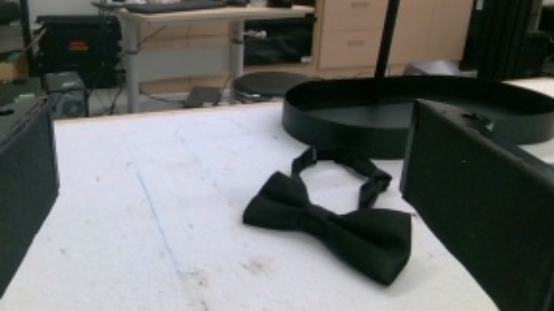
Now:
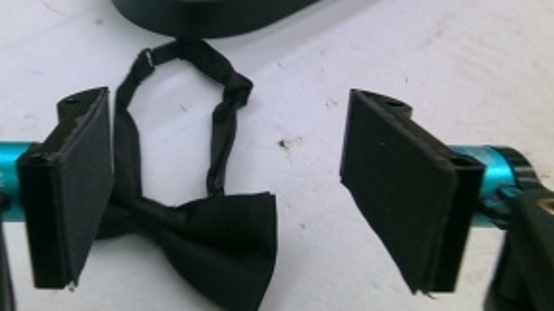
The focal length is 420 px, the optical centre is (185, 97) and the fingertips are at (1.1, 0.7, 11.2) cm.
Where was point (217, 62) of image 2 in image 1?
[365, 162]
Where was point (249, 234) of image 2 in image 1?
[390, 231]
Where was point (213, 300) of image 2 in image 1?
[360, 270]
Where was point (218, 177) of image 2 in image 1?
[366, 205]
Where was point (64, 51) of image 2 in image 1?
[250, 146]
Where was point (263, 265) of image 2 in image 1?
[400, 254]
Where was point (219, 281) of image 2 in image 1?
[366, 256]
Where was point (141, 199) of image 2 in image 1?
[311, 205]
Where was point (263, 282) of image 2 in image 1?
[399, 264]
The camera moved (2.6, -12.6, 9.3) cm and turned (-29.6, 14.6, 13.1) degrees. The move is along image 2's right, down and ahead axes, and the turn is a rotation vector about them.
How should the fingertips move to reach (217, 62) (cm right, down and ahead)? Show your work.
Same point in image 1: (365, 162)
Lens distortion: small
With the camera's turn undone = (365, 162) rotated by (29.6, -14.6, -13.1) degrees = (240, -90)
Shift in y = -90 - 62 = -152 px
Pixels from centre = -90 - 97 = -187 px
Depth = (focal length * move down - pixels from centre * move ahead) / shift = (420 * (-12.6) - (-187) * 9.3) / (-152) = (-5292 - (-1739.1)) / (-152) = -3552.9 / (-152) = 23.4 cm
Right of the camera = (x - centre x) * depth / focal length = (217 - 185) * 23.4 / 420 = 1.8 cm
Down from the camera = (y - centre y) * depth / focal length = (62 - 97) * 23.4 / 420 = -1.9 cm
Offset = (right, down, depth) - fingertips = (1.8, -1.9, 23.4) - (1.1, 0.7, 11.2) = (0.7, -2.6, 12.2) cm
Would closing now pinch that exact spot? no
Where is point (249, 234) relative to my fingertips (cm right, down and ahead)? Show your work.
Same point in image 1: (390, 231)
Lens distortion: small
With the camera's turn undone = (390, 231) rotated by (29.6, -14.6, -13.1) degrees = (267, -27)
Shift in y = -27 - 234 = -261 px
Pixels from centre = -27 - 97 = -124 px
Depth = (focal length * move down - pixels from centre * move ahead) / shift = (420 * (-12.6) - (-124) * 9.3) / (-261) = (-5292 - (-1153.2)) / (-261) = -4138.8 / (-261) = 15.9 cm
Right of the camera = (x - centre x) * depth / focal length = (249 - 185) * 15.9 / 420 = 2.4 cm
Down from the camera = (y - centre y) * depth / focal length = (234 - 97) * 15.9 / 420 = 5.2 cm
Offset = (right, down, depth) - fingertips = (2.4, 5.2, 15.9) - (1.1, 0.7, 11.2) = (1.3, 4.5, 4.7) cm
Would closing now pinch that exact spot? no
